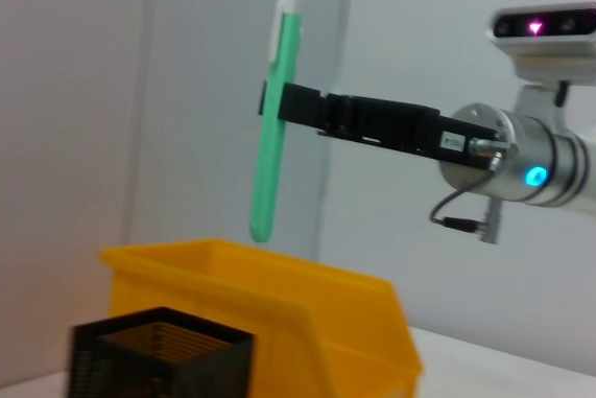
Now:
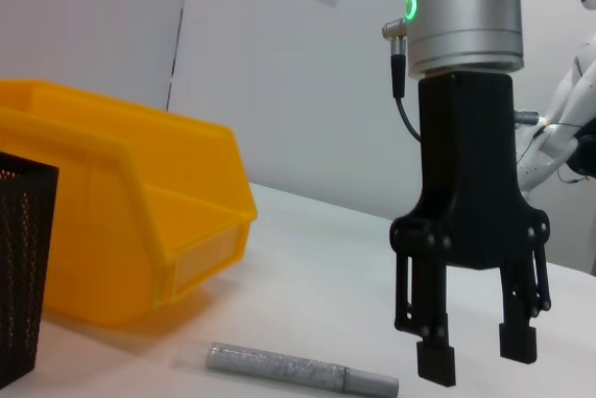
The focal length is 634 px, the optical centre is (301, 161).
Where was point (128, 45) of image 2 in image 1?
[285, 196]
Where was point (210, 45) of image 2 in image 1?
[357, 190]
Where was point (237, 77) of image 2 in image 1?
[384, 219]
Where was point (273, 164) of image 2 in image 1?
[425, 305]
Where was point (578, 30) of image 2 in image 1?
out of view
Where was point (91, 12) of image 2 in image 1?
[255, 171]
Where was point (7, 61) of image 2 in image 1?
[189, 221]
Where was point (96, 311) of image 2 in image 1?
out of view
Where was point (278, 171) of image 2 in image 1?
[430, 313]
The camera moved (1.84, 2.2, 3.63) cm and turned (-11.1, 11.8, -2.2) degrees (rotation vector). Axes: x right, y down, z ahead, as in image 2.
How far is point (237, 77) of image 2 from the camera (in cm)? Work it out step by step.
In image 1: (384, 219)
Lens distortion: small
With the camera's turn undone = (384, 219) rotated by (11.1, -11.8, 2.2) degrees = (253, 96)
Shift in y = 96 - 77 = 19 px
Pixels from centre = 96 - 161 = -65 px
Depth = (focal length * move down - pixels from centre * move ahead) / shift = (634 * 2.2 - (-65) * 3.63) / 19 = (1394.8 - (-235.95)) / 19 = 1630.75 / 19 = 85.8 cm
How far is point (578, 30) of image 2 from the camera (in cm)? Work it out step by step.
In image 1: out of view, so can't triangulate
Depth ≈ 222.3 cm
